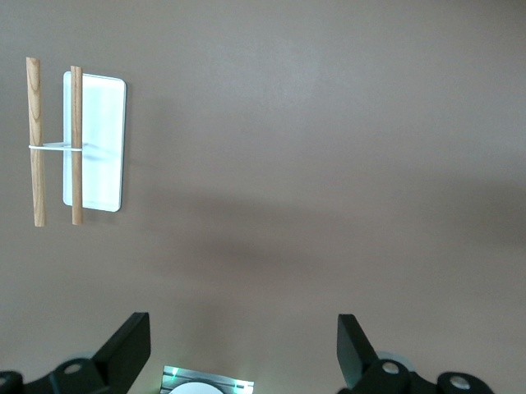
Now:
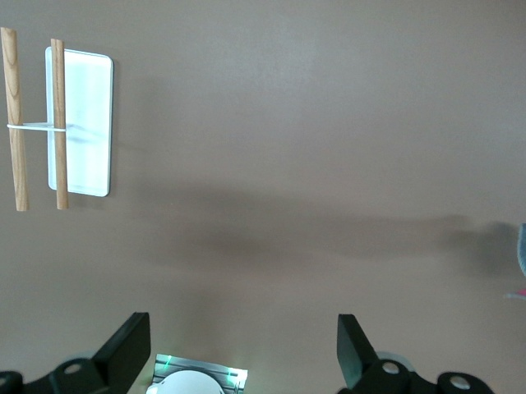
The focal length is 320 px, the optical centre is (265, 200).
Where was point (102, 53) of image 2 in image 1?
[116, 77]
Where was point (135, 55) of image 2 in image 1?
[147, 78]
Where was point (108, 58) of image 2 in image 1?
[122, 81]
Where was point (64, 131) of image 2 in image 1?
[80, 151]
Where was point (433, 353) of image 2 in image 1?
[438, 365]
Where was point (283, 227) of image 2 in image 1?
[288, 241]
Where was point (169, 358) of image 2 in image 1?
[176, 370]
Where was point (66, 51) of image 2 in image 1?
[84, 75]
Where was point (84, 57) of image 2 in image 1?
[99, 80]
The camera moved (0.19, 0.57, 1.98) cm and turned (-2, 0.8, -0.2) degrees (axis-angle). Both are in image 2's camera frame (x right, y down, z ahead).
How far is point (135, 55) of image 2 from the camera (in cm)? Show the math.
Same point in image 1: (147, 78)
Lens distortion: small
Corrected for the turn = (147, 78) rotated by (2, -0.8, 0.2) degrees = (141, 64)
Parallax in y = 64 - 55 = 9 px, too small to triangulate
Depth ≈ 51.4 cm
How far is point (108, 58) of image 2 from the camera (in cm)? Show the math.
Same point in image 1: (122, 81)
Lens distortion: small
Corrected for the turn = (122, 81) rotated by (2, -0.8, 0.2) degrees = (115, 67)
Parallax in y = 67 - 58 = 9 px, too small to triangulate
Depth ≈ 51.3 cm
